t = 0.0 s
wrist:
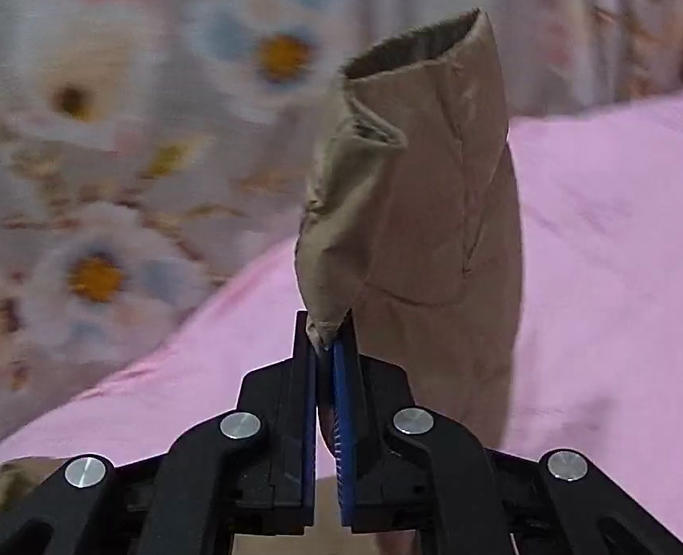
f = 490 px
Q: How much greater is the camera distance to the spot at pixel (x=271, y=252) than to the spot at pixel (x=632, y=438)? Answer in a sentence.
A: From the viewpoint, the spot at pixel (x=271, y=252) is farther than the spot at pixel (x=632, y=438) by approximately 0.295 metres.
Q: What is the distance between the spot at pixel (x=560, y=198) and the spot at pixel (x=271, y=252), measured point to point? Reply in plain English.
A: Straight-line distance, the spot at pixel (x=560, y=198) to the spot at pixel (x=271, y=252): 0.322 metres.
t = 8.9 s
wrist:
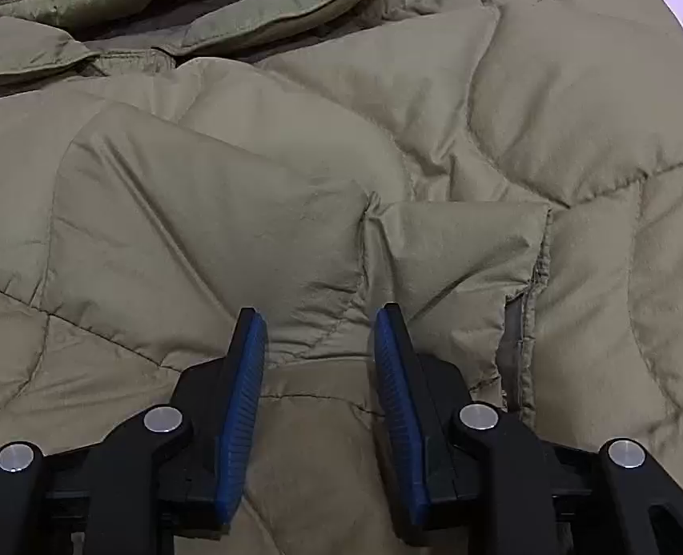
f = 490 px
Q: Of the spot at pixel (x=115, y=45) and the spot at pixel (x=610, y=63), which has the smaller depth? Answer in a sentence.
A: Between the spot at pixel (x=115, y=45) and the spot at pixel (x=610, y=63), the one more in the foreground is the spot at pixel (x=610, y=63).
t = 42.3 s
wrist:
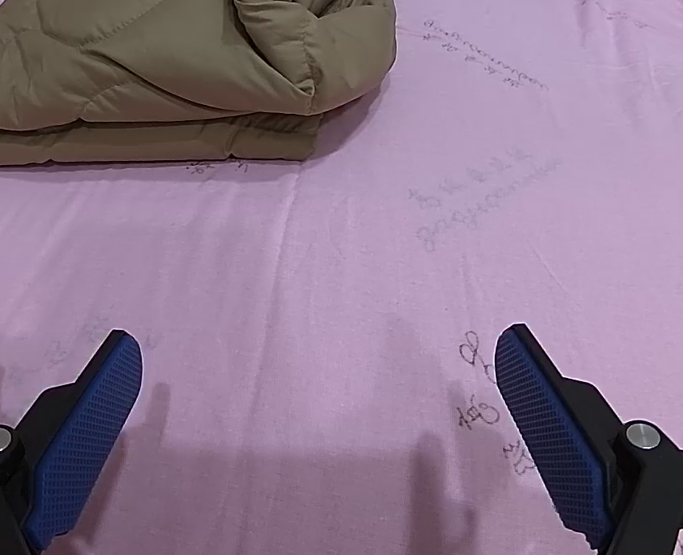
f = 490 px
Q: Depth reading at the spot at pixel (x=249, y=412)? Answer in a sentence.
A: The camera sees the spot at pixel (x=249, y=412) at a depth of 0.151 metres.
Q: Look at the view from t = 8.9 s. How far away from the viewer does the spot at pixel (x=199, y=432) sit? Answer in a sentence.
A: The distance between the lens and the spot at pixel (x=199, y=432) is 0.077 metres.
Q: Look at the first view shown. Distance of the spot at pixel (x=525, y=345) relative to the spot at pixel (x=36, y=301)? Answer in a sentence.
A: The distance from the spot at pixel (x=36, y=301) to the spot at pixel (x=525, y=345) is 0.492 metres.
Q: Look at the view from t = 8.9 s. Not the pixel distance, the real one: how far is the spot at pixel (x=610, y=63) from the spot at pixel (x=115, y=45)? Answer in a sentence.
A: The vector from the spot at pixel (x=610, y=63) to the spot at pixel (x=115, y=45) has a length of 0.218 metres.
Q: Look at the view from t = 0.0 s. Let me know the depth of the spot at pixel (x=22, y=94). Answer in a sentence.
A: From the lens, the spot at pixel (x=22, y=94) is about 0.359 metres away.
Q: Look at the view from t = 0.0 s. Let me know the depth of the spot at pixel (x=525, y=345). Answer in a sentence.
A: The z-distance from the camera to the spot at pixel (x=525, y=345) is 0.373 metres.
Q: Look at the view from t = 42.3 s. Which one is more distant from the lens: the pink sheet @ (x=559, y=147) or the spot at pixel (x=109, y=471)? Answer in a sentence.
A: From the camera's viewpoint, the farther of the pink sheet @ (x=559, y=147) and the spot at pixel (x=109, y=471) is the pink sheet @ (x=559, y=147).
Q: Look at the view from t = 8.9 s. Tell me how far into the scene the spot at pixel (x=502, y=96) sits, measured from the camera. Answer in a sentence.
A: Relative to the camera, the spot at pixel (x=502, y=96) sits at a depth of 0.135 metres.
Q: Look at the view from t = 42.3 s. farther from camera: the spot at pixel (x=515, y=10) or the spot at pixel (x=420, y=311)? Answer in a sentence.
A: Comparing the spot at pixel (x=515, y=10) with the spot at pixel (x=420, y=311), the object at greater depth is the spot at pixel (x=515, y=10).
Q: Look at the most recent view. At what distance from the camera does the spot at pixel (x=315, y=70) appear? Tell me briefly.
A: The depth of the spot at pixel (x=315, y=70) is 0.197 metres.
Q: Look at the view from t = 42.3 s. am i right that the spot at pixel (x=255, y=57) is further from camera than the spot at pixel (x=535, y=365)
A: yep
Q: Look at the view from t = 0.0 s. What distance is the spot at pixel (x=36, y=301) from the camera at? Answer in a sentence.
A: In camera coordinates, the spot at pixel (x=36, y=301) has a depth of 0.475 metres.
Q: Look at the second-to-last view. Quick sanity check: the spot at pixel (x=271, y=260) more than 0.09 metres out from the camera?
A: yep
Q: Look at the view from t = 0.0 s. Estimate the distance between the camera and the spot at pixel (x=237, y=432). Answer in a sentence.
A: The estimated depth of the spot at pixel (x=237, y=432) from the camera is 0.077 metres.
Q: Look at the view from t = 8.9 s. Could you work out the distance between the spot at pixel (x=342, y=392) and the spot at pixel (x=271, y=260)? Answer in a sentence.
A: The spot at pixel (x=271, y=260) lies at a distance from the spot at pixel (x=342, y=392) of about 0.035 metres.
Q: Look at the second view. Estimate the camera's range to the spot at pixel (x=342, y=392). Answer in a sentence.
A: Seen from the camera, the spot at pixel (x=342, y=392) lies at a depth of 0.111 metres.
